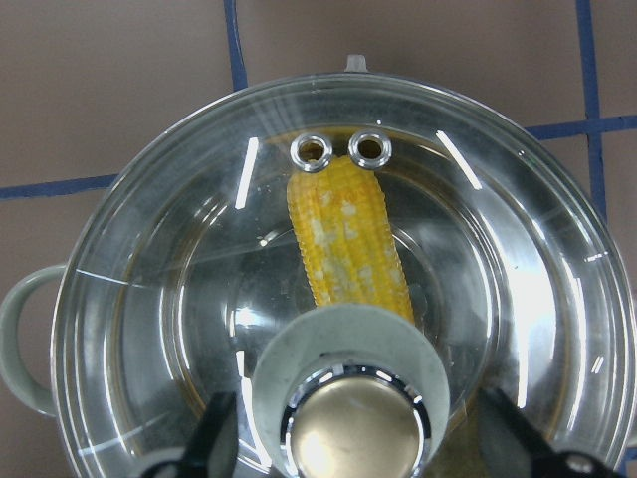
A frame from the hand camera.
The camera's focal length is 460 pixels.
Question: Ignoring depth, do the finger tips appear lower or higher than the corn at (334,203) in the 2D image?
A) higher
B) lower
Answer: B) lower

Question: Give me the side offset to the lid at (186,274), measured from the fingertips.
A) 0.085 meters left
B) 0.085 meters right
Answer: A) 0.085 meters left

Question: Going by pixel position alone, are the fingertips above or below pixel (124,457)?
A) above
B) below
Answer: A) above

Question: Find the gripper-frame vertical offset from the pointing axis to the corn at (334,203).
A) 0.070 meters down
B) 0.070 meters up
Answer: B) 0.070 meters up

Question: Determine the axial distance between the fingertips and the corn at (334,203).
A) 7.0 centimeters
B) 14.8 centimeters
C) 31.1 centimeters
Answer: A) 7.0 centimeters

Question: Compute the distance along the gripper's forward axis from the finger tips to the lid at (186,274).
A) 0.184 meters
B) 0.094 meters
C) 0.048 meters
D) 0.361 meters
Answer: B) 0.094 meters

